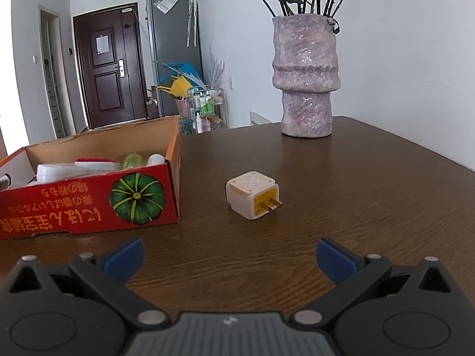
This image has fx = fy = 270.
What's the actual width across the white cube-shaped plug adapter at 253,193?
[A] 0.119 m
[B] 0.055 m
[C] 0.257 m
B
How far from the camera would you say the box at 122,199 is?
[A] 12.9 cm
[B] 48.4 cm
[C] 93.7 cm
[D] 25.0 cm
D
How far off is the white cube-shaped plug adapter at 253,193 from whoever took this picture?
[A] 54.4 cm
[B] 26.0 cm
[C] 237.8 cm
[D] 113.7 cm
B
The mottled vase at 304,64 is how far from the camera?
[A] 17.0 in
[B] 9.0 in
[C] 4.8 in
A
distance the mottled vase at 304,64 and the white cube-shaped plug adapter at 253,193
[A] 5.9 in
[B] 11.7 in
B
